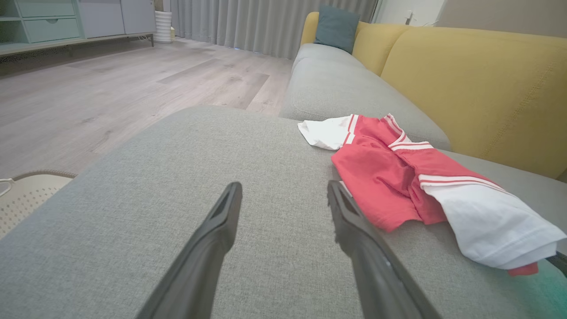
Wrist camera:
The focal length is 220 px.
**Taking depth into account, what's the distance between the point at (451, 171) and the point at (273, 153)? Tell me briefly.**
Looks like 0.24 m.

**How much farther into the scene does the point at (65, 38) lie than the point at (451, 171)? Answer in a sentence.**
My estimate is 1.29 m.

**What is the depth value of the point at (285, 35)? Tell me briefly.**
Approximately 3.38 m.

